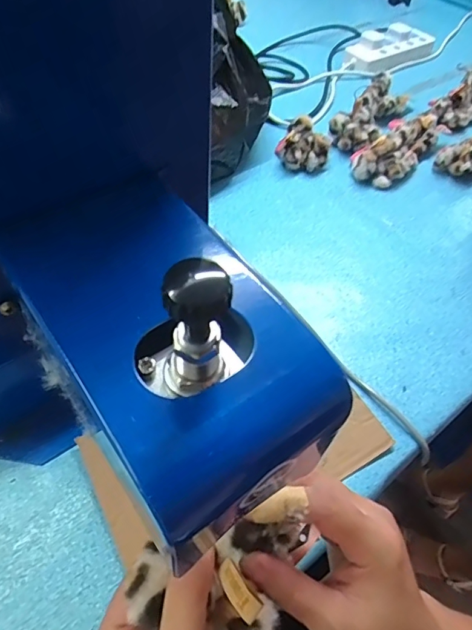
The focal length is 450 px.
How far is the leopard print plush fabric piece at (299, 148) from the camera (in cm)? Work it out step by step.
Edge pixels: (288, 127), (324, 167)
Real size ~ 8.6 cm
Apparent size = sqrt((324 - 288)**2 + (167 - 127)**2) = 54 px
Depth = focal length * real size / apparent size = 450 * 8.6 / 54 = 71.7 cm
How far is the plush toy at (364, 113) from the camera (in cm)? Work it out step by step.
Edge pixels: (331, 141), (391, 84)
Real size ~ 14.7 cm
Apparent size = sqrt((391 - 331)**2 + (141 - 84)**2) = 83 px
Depth = focal length * real size / apparent size = 450 * 14.7 / 83 = 79.7 cm
